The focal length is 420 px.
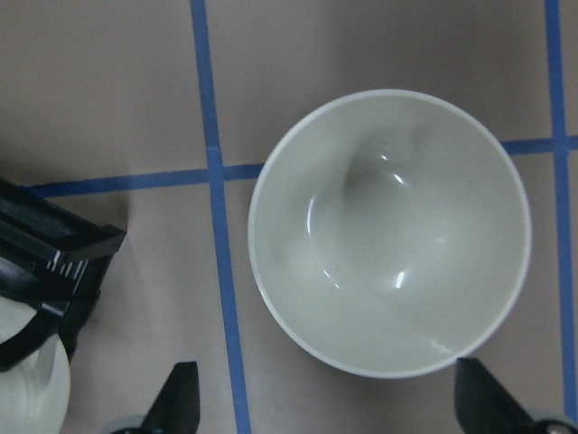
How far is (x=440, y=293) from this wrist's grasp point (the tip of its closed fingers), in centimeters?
13.7

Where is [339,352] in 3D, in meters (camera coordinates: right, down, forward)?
(0.027, 0.076, 0.239)

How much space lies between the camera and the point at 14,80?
0.913 feet

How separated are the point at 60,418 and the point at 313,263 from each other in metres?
0.183

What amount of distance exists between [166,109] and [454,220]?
0.207m

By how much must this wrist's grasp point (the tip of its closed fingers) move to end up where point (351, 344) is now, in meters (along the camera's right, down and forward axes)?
(0.023, 0.018, 0.089)

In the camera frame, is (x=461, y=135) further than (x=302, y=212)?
No

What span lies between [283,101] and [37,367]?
0.737ft

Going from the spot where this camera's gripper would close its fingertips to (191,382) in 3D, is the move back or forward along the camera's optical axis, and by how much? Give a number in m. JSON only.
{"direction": "back", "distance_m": 0.025}

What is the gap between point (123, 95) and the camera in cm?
28.1

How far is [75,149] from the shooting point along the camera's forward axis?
11.17 inches

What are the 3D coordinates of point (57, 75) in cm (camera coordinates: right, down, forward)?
(-15.6, -9.5, 27.9)

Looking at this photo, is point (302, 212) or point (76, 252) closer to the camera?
point (76, 252)

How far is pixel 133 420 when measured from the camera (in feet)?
0.992

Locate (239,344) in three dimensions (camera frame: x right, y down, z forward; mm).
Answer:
(-37, 90, 299)

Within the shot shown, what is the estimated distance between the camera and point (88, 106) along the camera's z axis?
28.1 centimetres

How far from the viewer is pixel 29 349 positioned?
0.771 feet

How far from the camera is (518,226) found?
0.230m

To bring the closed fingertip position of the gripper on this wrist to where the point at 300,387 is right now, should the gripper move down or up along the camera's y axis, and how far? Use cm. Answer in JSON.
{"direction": "down", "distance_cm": 6.4}

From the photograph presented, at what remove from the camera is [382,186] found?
0.288 metres

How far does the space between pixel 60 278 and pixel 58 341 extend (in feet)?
0.124

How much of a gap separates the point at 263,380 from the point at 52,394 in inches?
5.26

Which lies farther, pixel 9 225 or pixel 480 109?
pixel 480 109

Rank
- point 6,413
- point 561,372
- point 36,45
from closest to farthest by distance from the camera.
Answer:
point 6,413 → point 36,45 → point 561,372

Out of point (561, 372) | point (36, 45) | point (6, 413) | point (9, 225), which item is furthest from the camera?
point (561, 372)

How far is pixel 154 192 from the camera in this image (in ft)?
0.946

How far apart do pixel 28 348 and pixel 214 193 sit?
0.466 feet
